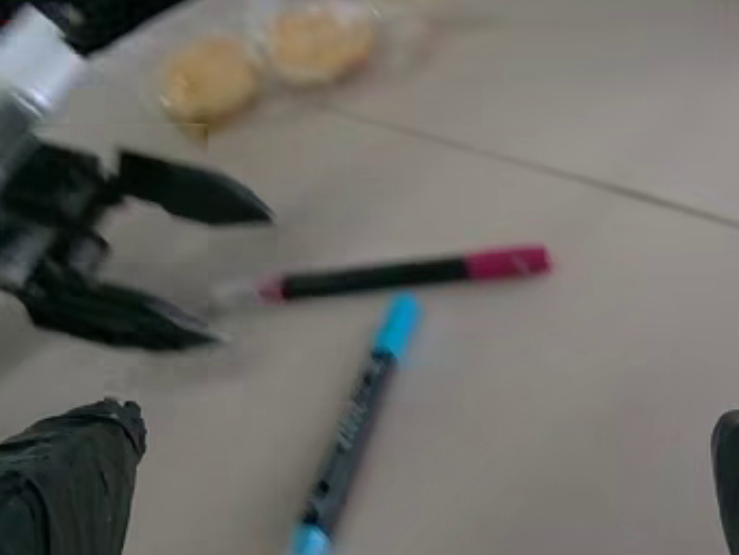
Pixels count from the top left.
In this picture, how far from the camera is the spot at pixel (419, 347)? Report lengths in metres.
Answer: 0.327 m
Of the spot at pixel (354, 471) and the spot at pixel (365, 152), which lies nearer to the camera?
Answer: the spot at pixel (354, 471)
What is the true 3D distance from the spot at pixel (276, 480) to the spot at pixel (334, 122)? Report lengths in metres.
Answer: 0.278 m
